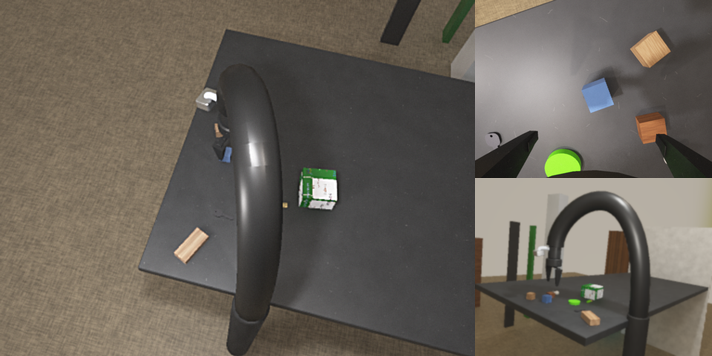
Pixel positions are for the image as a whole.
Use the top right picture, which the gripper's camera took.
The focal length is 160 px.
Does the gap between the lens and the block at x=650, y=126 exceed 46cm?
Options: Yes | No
No
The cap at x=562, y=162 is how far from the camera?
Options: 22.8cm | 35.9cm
22.8cm
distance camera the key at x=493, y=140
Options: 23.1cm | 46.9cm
23.1cm
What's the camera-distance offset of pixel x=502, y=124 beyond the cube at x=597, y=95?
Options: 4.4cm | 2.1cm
4.4cm
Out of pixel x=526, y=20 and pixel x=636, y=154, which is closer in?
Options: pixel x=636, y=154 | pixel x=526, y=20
pixel x=526, y=20
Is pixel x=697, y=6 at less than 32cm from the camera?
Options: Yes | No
Yes
